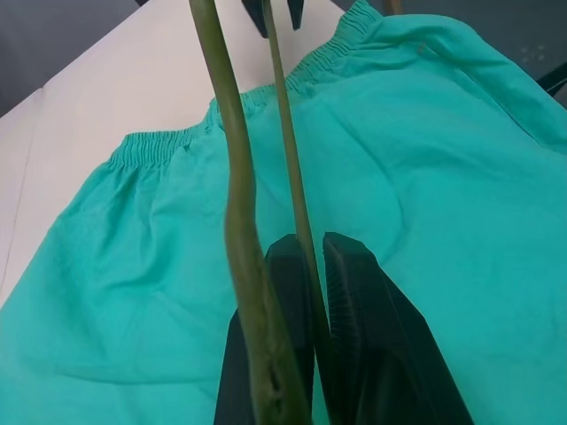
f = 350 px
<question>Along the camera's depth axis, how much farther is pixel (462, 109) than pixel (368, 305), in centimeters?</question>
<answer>9.8</answer>
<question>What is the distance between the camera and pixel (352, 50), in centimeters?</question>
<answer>23.0</answer>
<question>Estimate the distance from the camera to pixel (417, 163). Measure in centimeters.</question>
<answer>16.1</answer>
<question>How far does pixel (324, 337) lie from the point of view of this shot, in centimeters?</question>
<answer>7.7</answer>
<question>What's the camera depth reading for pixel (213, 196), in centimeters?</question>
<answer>20.3</answer>
